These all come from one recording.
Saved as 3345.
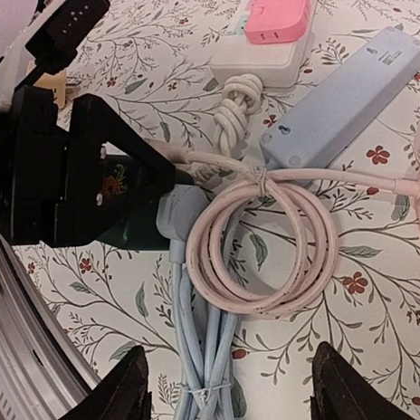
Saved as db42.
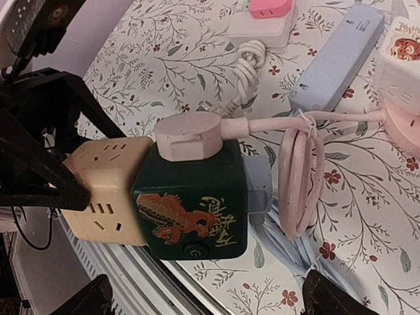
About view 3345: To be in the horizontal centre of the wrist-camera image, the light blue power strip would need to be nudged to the left.
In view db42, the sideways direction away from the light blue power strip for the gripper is left.
